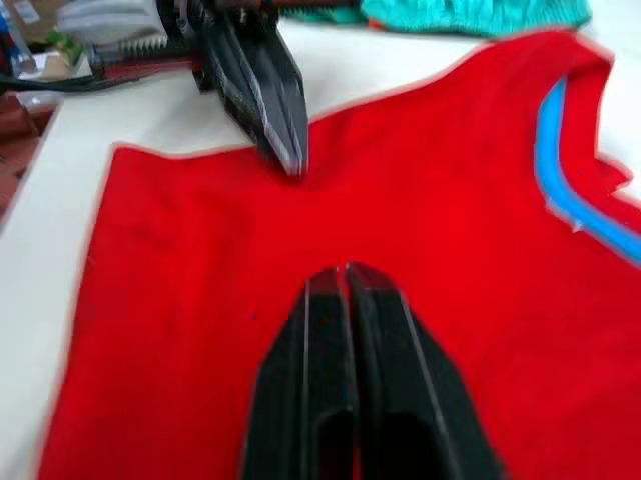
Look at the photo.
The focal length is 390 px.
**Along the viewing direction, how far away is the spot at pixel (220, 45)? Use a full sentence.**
The spot at pixel (220, 45) has a depth from the camera of 6.4 in.

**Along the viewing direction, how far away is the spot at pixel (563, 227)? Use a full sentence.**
The spot at pixel (563, 227) has a depth from the camera of 5.4 in.

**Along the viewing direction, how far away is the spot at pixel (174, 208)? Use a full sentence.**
The spot at pixel (174, 208) has a depth from the camera of 6.2 in.

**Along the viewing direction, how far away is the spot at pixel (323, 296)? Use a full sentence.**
The spot at pixel (323, 296) has a depth from the camera of 3.0 in.

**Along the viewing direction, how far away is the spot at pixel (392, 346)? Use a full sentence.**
The spot at pixel (392, 346) has a depth from the camera of 2.5 in.

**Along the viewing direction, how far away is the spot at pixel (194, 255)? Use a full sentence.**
The spot at pixel (194, 255) has a depth from the camera of 5.5 in.

